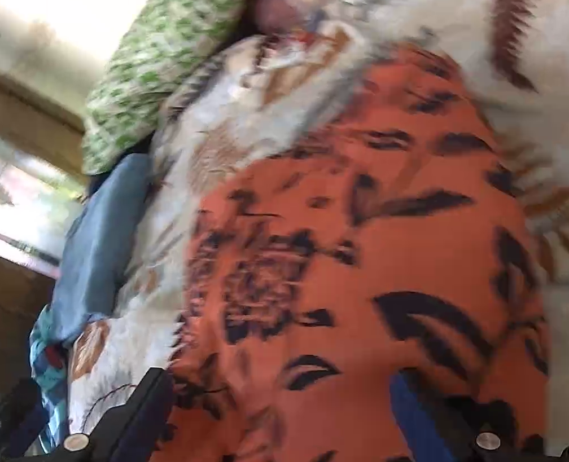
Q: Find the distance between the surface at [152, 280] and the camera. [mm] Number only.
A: 414
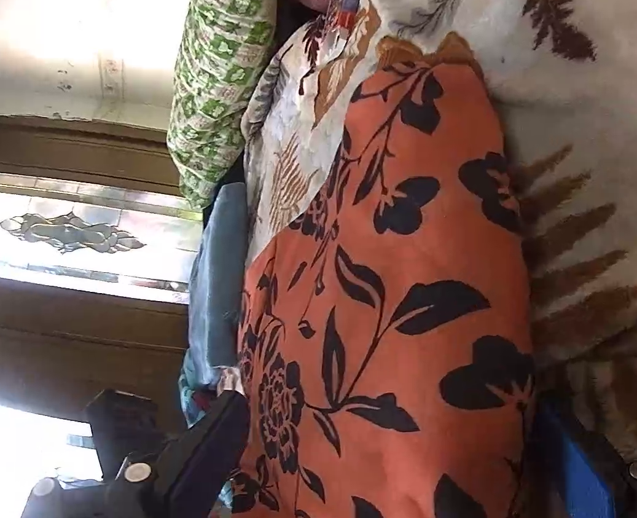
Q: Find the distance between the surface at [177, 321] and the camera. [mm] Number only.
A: 1153
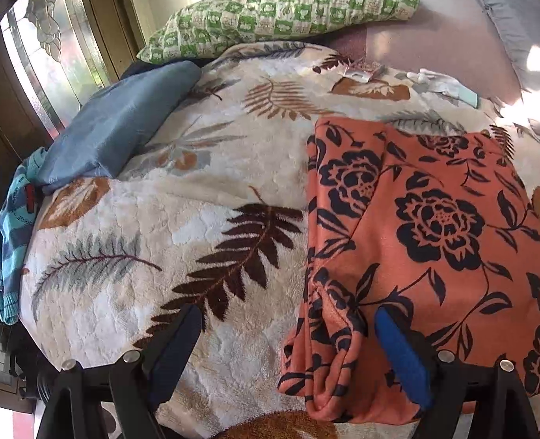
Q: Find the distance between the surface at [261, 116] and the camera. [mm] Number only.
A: 326
